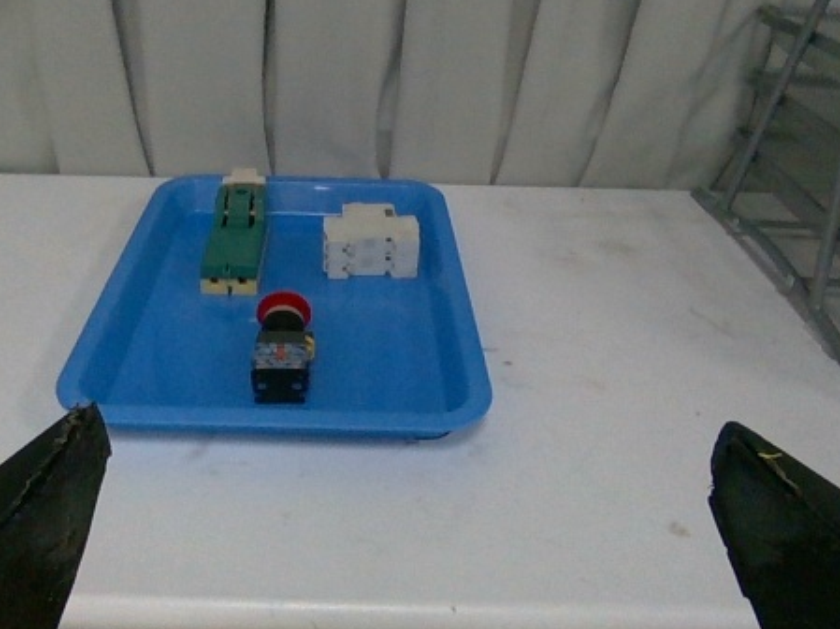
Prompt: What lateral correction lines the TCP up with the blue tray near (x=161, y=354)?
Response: Left by 126 mm

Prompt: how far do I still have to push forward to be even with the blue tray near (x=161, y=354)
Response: 345 mm

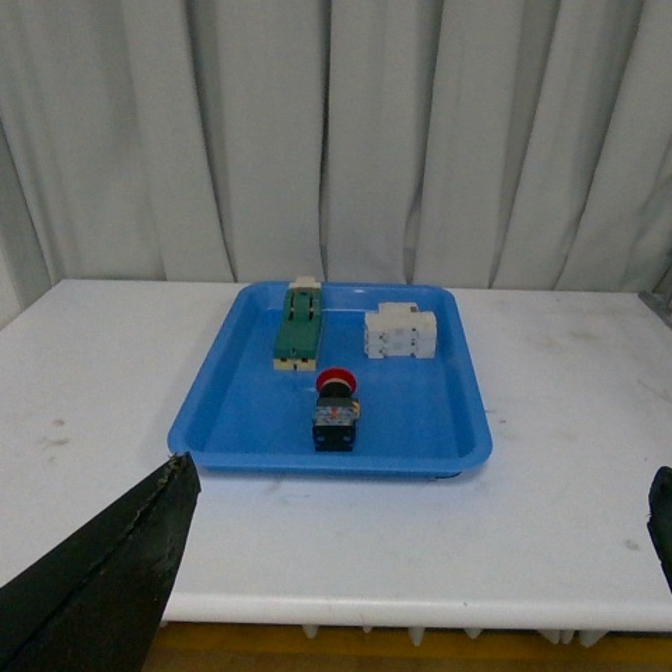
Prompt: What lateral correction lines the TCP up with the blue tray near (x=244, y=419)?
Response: Left by 120 mm

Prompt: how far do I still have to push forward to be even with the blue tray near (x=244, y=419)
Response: 343 mm

